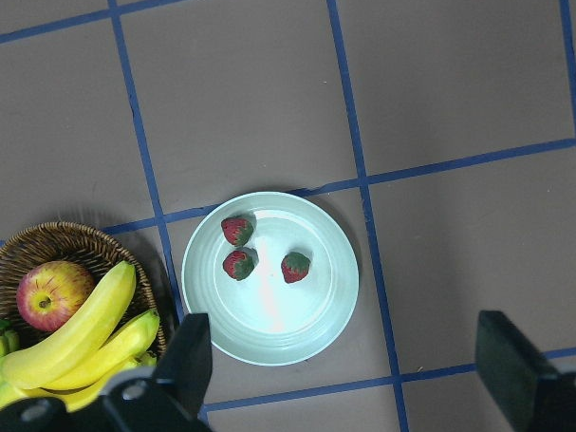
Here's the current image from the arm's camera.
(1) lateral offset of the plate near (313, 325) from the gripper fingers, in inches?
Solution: It comes to 0.6 in to the left.
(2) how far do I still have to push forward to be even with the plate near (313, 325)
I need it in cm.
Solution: I'd say 32.5 cm.
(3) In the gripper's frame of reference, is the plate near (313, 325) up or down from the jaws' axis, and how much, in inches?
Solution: Shift 6.3 in down.
